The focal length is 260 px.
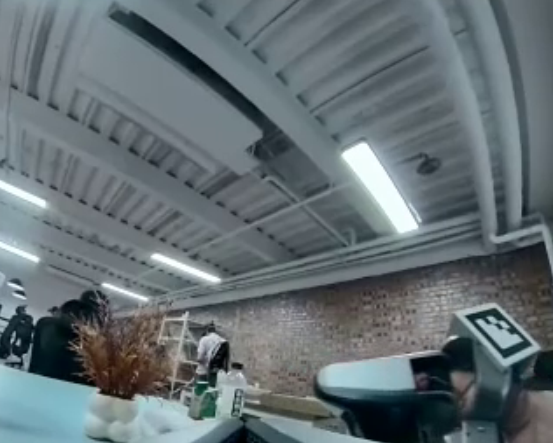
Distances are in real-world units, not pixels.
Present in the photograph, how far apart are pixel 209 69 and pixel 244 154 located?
730 mm

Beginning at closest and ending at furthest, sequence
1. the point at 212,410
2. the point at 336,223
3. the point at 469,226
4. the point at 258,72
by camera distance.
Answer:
the point at 212,410, the point at 258,72, the point at 469,226, the point at 336,223

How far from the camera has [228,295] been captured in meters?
4.50

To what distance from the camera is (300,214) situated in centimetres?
343.5

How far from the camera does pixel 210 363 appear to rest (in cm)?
305.9

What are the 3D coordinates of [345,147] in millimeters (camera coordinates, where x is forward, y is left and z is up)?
(1847, -473, 513)

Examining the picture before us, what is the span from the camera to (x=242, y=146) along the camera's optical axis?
221.6 centimetres

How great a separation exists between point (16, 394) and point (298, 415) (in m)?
1.37

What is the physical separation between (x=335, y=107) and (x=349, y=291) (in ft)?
7.44

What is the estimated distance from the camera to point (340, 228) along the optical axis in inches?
139.37

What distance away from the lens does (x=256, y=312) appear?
4215 millimetres

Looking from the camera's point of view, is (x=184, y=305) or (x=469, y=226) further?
(x=184, y=305)

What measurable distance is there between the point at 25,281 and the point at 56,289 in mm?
611

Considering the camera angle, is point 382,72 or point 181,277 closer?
point 382,72

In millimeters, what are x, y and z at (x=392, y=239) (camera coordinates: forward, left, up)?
(3008, -1355, -165)

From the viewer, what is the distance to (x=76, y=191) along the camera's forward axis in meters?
3.30

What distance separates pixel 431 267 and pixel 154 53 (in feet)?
10.95

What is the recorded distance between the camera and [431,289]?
278.1 centimetres

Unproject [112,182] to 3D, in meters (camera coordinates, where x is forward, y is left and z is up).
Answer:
(3.143, 2.100, 0.588)

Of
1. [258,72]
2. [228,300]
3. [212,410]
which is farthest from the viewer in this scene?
[228,300]

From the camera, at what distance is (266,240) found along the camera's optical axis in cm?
396.2

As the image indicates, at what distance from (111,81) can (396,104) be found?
2162 mm

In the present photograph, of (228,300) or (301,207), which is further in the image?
(228,300)
